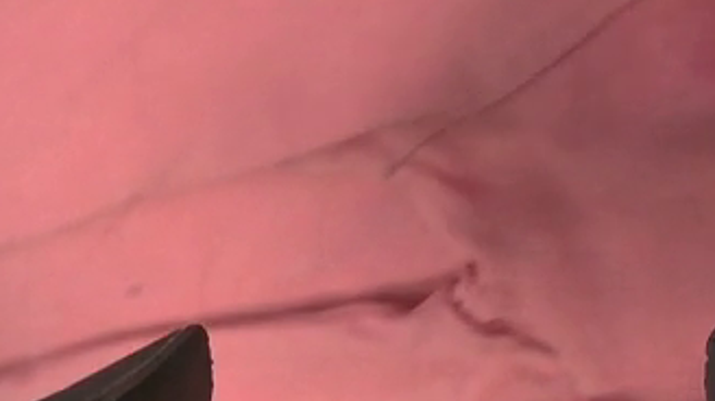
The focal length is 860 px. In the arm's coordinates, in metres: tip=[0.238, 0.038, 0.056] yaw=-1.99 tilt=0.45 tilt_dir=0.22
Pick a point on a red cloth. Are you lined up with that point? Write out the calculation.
Red cloth: pixel (463, 57)
Where the gripper would land: (522, 219)
Gap right in the picture ≈ -0.013 m
Gap up in the picture ≈ 0.037 m
Picture right, in the arm's axes = (cos(yaw), sin(yaw)) = (cos(-1.99), sin(-1.99)) = (-0.407, -0.913)
Picture up, in the arm's axes = (-sin(yaw), cos(yaw)) = (0.913, -0.407)
Move = gap right × picture right + gap up × picture up = -0.013 × (-0.407, -0.913) + 0.037 × (0.913, -0.407) = (0.039, -0.003) m
Target = tip + move = (0.238, 0.038) + (0.039, -0.003) = (0.277, 0.035) m
Length of the move = √(0.039² + (-0.003)²) = 0.039 m
Lined up (within 0.02 m)? 0.039 ≥ 0.02, so no
